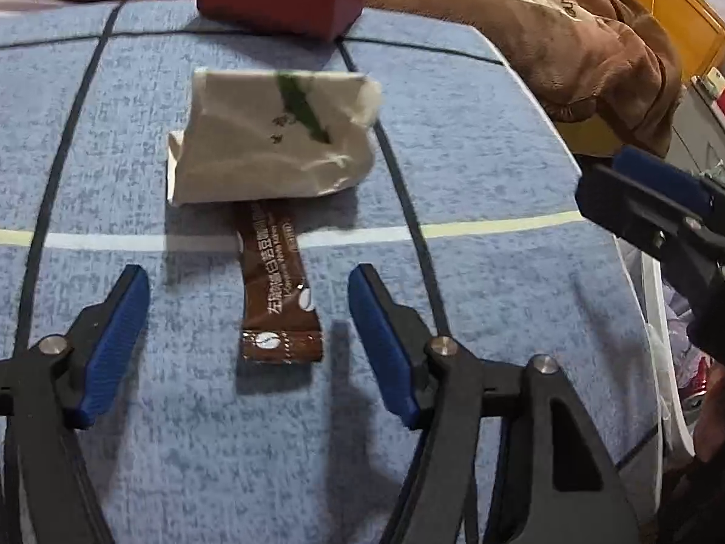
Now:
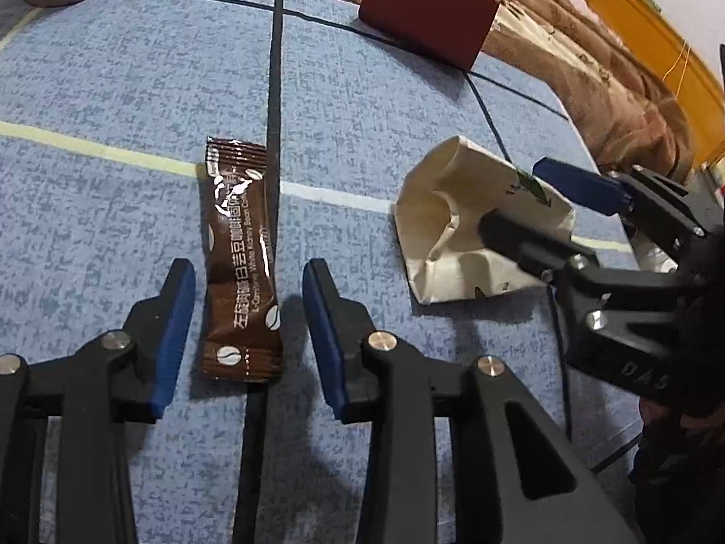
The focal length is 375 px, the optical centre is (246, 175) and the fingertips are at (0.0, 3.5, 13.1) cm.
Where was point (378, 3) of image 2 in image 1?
out of view
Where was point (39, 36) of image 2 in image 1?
out of view
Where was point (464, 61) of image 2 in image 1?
[324, 29]
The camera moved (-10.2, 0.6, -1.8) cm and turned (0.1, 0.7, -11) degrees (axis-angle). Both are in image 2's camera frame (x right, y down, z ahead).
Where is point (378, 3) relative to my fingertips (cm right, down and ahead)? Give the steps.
Match in image 1: out of view, so can't triangulate
Estimated depth ~ 24.9 cm
Right of the camera ~ 10.0 cm
Down from the camera ~ -13.0 cm
Offset = (right, down, depth) - fingertips = (10.0, -13.0, 24.9) - (0.0, 3.5, 13.1) = (10.0, -16.5, 11.8) cm
Would closing now pinch that exact spot? no
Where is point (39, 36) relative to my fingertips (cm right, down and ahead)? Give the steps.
Match in image 1: out of view, so can't triangulate
Estimated depth ~ 18.7 cm
Right of the camera ~ -12.3 cm
Down from the camera ~ -8.3 cm
Offset = (right, down, depth) - fingertips = (-12.3, -8.3, 18.7) - (0.0, 3.5, 13.1) = (-12.3, -11.8, 5.6) cm
Would closing now pinch that exact spot? no
